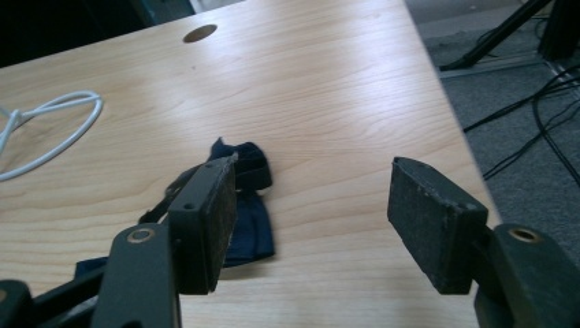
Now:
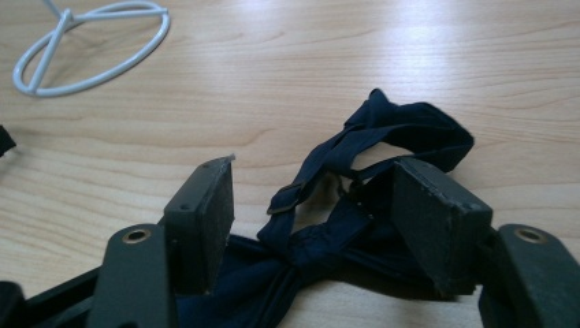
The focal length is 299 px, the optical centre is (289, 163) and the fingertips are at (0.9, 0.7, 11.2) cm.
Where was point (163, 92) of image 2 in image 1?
[89, 162]
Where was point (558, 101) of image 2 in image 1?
[350, 124]
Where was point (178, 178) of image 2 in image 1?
[89, 226]
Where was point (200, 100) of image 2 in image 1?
[115, 164]
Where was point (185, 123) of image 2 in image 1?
[101, 184]
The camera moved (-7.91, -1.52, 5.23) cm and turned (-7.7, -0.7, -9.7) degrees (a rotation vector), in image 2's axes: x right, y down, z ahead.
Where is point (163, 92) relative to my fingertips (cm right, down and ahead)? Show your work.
Same point in image 1: (89, 162)
Lens distortion: small
Without the rotation = (89, 162) rotated by (7.7, 0.7, 9.7) degrees = (97, 88)
Disparity in x = 97 - 163 = -66 px
Pixels from centre = 97 - 289 = -192 px
Depth = (focal length · move right - pixels from centre · move ahead) / disparity = (299 · (-7.91) - (-192) · 5.23) / (-66) = (-2365.09 - (-1004.16)) / (-66) = -1360.93 / (-66) = 20.6 cm
Right of the camera = (x - centre x) · depth / focal length = (163 - 289) · 20.6 / 299 = -8.7 cm
Down from the camera = (y - centre y) · depth / focal length = (92 - 163) · 20.6 / 299 = -4.9 cm
From the fingertips = (right, down, depth) - fingertips = (-8.7, -4.9, 20.6) - (0.9, 0.7, 11.2) = (-9.6, -5.6, 9.4) cm
Would the fingertips close on that exact spot? no
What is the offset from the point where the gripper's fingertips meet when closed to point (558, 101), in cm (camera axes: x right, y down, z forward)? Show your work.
Same point in image 1: (350, 124)
Lens distortion: small
Without the rotation = (350, 124) rotated by (7.7, 0.7, 9.7) degrees = (365, 94)
Disparity in x = 365 - 558 = -193 px
Pixels from centre = 365 - 289 = 76 px
Depth = (focal length · move right - pixels from centre · move ahead) / disparity = (299 · (-7.91) - 76 · 5.23) / (-193) = (-2365.09 - 397.48) / (-193) = -2762.57 / (-193) = 14.3 cm
Right of the camera = (x - centre x) · depth / focal length = (558 - 289) · 14.3 / 299 = 12.9 cm
Down from the camera = (y - centre y) · depth / focal length = (101 - 163) · 14.3 / 299 = -3.0 cm
From the fingertips = (right, down, depth) - fingertips = (12.9, -3.0, 14.3) - (0.9, 0.7, 11.2) = (12.0, -3.7, 3.1) cm
Would the fingertips close on that exact spot? no
